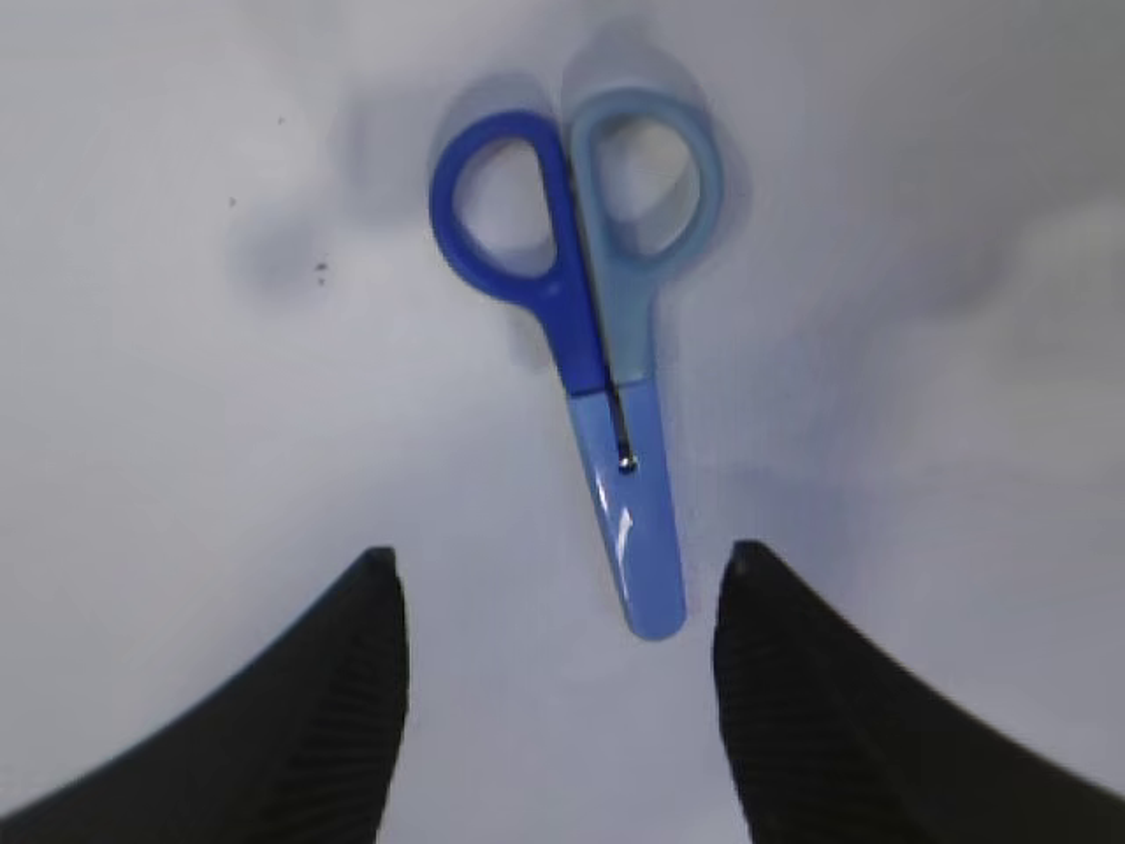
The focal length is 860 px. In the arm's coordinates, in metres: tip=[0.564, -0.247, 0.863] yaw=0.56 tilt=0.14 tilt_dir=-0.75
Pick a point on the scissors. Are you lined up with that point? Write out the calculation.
Scissors: pixel (589, 336)
Spot straight below the gripper: (541, 352)
Offset right in the image ≈ 0.009 m
Offset up in the image ≈ 0.007 m
Image right, in the arm's axes = (cos(yaw), sin(yaw)) = (cos(0.56), sin(0.56)) = (0.847, 0.531)
Image up, in the arm's axes = (-sin(yaw), cos(yaw)) = (-0.531, 0.847)
Move = offset right × image right + offset up × image up = 0.009 × (0.847, 0.531) + 0.007 × (-0.531, 0.847) = (0.004, 0.011) m
Goal = tip + move = (0.564, -0.247) + (0.004, 0.011) = (0.568, -0.236) m
Distance to move = √(0.004² + 0.011²) = 0.012 m
Lined up (within 0.02 m)? 0.012 < 0.02, so yes
